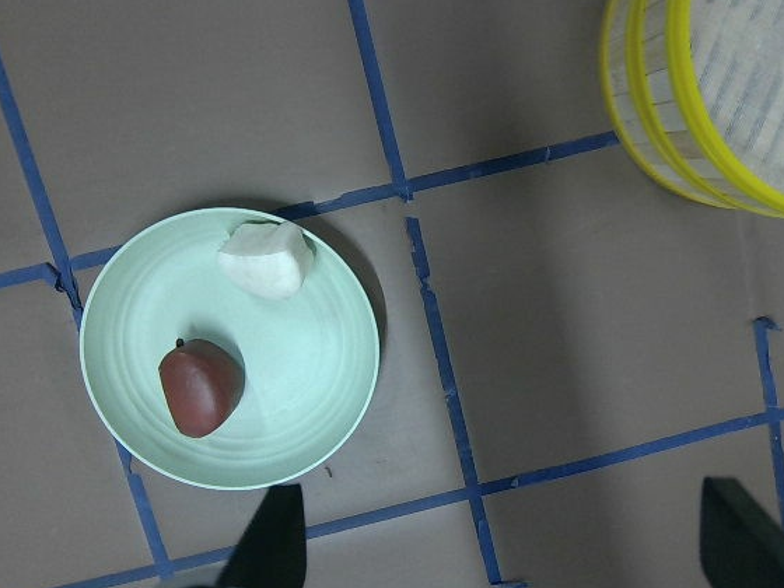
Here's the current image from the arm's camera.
Q: how far to the pale green plate at (305, 347) from the fingertips
A: 32.5 cm.
